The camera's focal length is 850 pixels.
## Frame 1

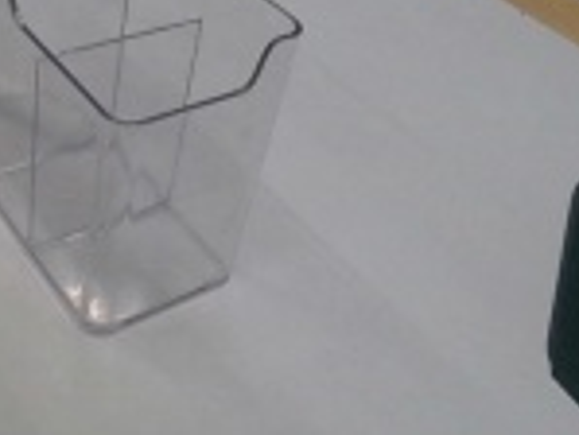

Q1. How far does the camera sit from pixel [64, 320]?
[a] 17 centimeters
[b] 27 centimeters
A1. b

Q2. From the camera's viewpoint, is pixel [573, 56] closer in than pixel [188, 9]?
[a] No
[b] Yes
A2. a

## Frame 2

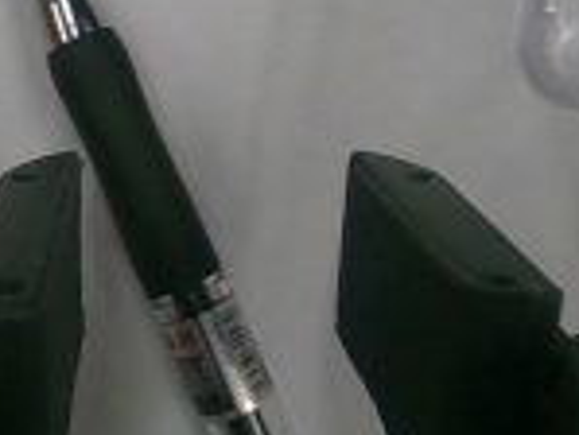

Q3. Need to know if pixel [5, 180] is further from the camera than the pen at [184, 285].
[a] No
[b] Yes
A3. a

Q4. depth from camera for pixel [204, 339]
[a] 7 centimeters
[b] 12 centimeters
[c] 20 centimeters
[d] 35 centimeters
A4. b

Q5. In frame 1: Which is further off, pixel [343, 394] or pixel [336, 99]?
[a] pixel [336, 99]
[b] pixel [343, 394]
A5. a

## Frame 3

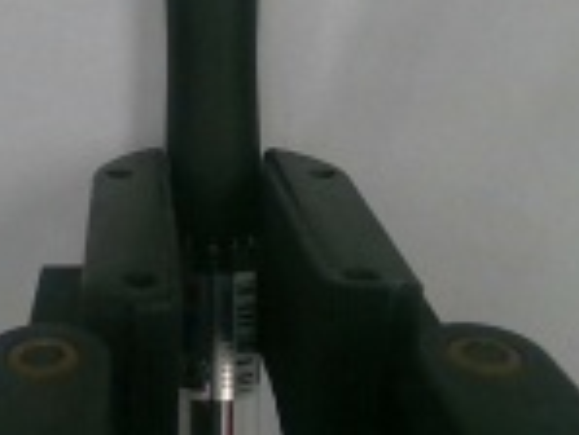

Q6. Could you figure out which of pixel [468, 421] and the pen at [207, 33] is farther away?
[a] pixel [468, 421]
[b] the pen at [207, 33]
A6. b

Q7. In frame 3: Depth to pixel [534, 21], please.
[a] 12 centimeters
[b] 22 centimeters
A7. a

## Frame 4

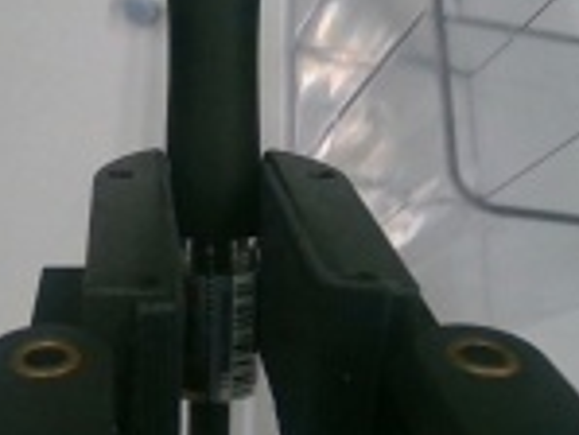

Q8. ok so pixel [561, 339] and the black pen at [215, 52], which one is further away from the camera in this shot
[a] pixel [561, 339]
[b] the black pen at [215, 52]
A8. a

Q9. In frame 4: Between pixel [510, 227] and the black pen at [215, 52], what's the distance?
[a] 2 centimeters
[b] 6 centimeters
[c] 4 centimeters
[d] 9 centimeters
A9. d

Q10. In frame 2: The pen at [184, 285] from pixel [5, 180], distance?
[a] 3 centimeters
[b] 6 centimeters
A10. a

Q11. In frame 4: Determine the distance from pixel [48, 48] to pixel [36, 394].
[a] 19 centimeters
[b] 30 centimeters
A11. a

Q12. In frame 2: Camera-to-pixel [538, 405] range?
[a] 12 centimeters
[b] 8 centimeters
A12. b

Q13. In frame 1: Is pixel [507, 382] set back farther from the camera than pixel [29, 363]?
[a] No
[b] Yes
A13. b

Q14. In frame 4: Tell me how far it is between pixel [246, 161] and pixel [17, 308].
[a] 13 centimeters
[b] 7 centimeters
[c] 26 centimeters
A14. a

